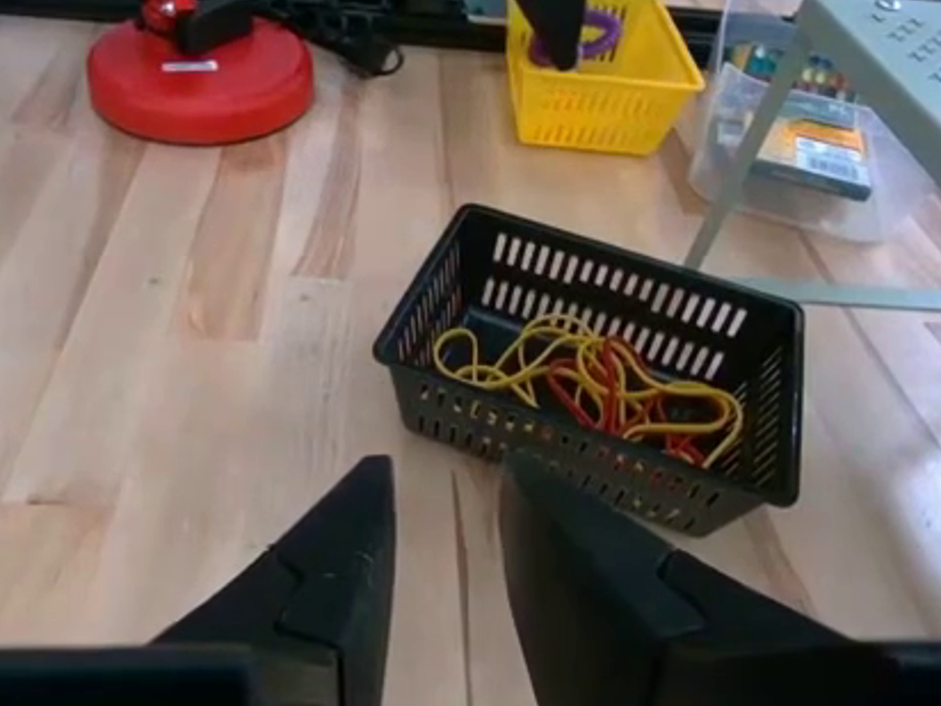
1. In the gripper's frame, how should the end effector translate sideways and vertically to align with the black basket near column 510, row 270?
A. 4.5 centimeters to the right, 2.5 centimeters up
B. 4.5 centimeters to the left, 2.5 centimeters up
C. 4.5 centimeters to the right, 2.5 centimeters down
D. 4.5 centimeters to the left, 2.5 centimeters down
C
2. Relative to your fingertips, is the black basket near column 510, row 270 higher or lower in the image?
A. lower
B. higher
B
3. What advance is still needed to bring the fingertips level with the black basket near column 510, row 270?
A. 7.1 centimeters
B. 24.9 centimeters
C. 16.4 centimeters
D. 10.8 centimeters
B
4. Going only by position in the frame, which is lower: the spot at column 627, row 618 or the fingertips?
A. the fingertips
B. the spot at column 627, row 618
B
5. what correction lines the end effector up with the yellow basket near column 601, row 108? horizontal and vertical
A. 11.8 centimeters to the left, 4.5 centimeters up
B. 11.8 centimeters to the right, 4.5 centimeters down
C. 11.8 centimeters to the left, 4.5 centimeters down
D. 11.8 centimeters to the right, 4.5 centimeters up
D
